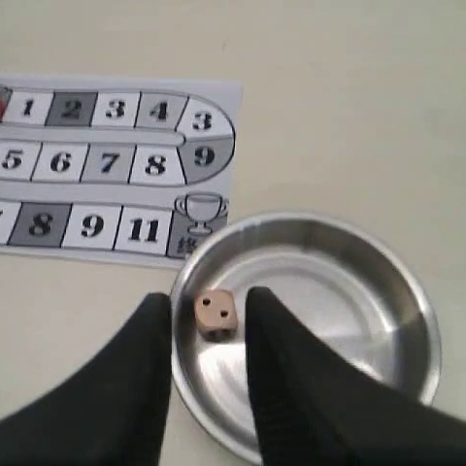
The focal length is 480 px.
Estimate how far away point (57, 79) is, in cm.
51.3
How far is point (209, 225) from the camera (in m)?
0.412
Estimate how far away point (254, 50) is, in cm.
51.1
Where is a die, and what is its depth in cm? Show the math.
Pixel: (215, 305)
Edges: (211, 289), (220, 340)
Span in the image = sqrt((220 - 211)^2 + (340 - 289)^2) = 52 px
Actual span ≈ 3.9 cm
Distance from the camera = focal length * actual span / span in the image = 480 * 3.9 / 52 = 36.0 cm
